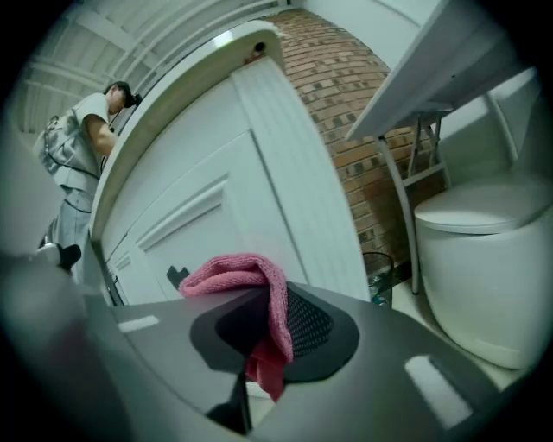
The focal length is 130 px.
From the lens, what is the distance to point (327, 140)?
1.688 ft

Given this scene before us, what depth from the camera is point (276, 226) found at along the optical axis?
108mm

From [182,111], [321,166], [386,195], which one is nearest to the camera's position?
[321,166]

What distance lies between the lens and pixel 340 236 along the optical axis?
99 mm

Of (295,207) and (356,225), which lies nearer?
(295,207)

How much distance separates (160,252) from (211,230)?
0.114 meters

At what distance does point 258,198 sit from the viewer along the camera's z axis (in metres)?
0.108

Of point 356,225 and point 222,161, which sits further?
point 356,225

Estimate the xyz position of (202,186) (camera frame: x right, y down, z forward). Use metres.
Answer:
(-0.074, -0.031, 0.116)

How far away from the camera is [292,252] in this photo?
0.108 m

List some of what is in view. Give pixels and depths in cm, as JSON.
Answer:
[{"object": "cloth", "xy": [247, 277], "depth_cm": 9.2}]

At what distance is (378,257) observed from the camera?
0.527 m

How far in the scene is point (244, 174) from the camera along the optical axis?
107 millimetres

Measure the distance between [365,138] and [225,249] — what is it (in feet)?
2.313

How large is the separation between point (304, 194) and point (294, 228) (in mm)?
28

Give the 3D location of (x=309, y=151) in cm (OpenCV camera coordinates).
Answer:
(2.5, -5.4, 9.5)

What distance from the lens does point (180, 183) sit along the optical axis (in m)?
0.121

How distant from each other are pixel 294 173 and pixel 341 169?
1.752 ft
